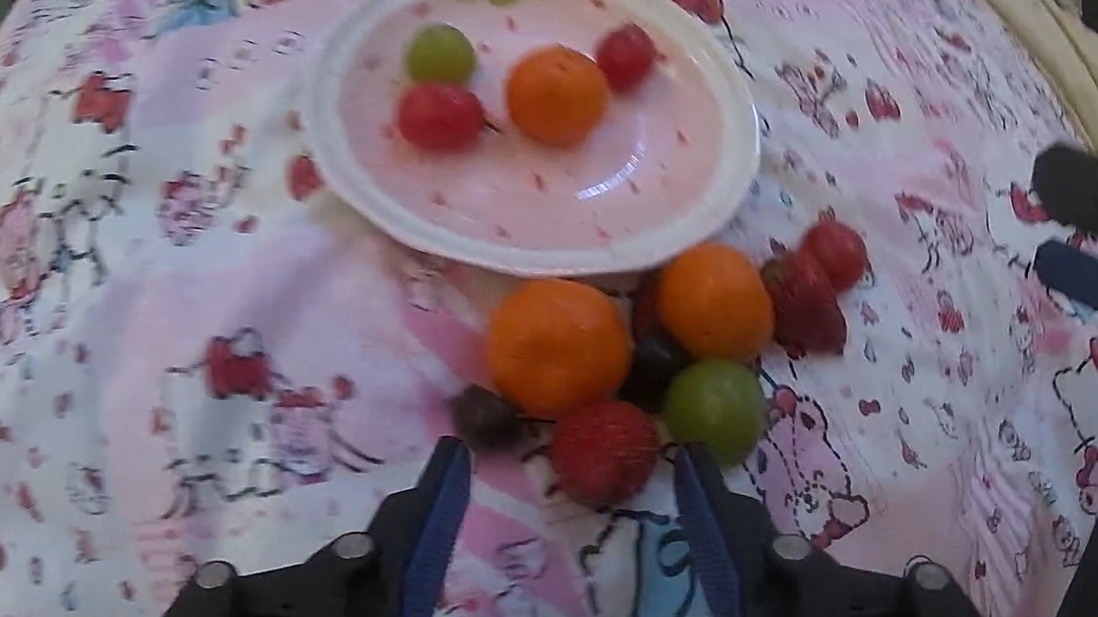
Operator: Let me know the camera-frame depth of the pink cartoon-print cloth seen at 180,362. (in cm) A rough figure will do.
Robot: Roughly 12 centimeters from the viewpoint.
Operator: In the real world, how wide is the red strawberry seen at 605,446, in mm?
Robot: It's about 30 millimeters across.
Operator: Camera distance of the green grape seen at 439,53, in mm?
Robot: 183 millimeters, roughly.
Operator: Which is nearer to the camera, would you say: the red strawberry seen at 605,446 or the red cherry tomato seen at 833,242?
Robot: The closer one is the red strawberry.
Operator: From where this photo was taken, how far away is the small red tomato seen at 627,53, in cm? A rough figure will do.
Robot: About 21 centimeters from the camera.
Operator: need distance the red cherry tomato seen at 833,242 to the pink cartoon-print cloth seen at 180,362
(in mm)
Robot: About 246 millimeters, straight-line.
